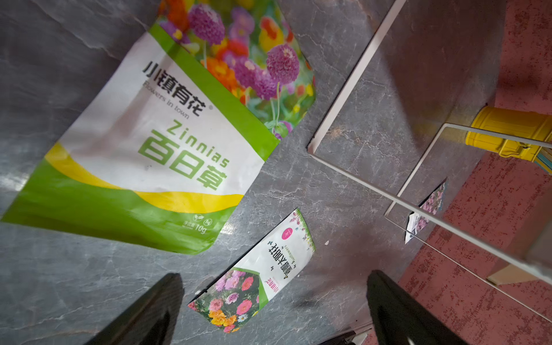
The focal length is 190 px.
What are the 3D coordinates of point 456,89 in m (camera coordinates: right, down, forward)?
(0.324, -0.136, 0.343)

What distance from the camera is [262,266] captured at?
231 millimetres

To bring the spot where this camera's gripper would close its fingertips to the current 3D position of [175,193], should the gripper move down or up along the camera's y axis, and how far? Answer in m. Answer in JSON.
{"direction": "up", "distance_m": 0.035}

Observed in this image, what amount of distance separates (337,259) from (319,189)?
17.5 centimetres

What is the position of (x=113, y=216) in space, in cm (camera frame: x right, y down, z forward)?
(-10.0, 2.7, 12.1)

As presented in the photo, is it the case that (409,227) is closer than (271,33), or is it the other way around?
(271,33)

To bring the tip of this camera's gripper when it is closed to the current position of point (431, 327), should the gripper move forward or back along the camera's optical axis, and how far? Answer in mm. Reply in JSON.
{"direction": "back", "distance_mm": 34}

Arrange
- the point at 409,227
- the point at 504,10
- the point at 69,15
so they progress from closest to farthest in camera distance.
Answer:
the point at 69,15 → the point at 504,10 → the point at 409,227

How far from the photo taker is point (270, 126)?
15.7 centimetres

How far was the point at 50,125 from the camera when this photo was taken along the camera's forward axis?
0.320ft

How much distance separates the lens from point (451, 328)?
612mm

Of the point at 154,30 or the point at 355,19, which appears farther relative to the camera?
the point at 355,19

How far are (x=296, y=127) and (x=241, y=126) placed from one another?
62 millimetres

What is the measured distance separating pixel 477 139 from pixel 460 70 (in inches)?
9.29

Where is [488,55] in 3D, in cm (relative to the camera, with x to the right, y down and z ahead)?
(40.3, -20.3, 36.3)

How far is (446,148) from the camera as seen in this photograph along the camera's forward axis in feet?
1.423

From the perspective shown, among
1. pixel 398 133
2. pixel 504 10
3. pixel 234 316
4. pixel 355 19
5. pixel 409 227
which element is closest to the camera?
pixel 355 19

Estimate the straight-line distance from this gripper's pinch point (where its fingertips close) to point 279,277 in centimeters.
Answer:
18.0

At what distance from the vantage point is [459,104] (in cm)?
37.7

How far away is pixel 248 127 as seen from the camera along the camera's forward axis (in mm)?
144

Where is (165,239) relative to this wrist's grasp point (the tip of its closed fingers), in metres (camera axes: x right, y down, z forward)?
(-0.082, -0.003, 0.050)

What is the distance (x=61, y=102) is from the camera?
0.096 m

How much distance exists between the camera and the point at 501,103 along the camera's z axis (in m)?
0.538

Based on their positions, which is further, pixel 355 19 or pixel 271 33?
pixel 355 19

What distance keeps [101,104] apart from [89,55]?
0.074ft

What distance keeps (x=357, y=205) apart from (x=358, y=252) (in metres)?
0.131

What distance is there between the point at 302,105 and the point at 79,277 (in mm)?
200
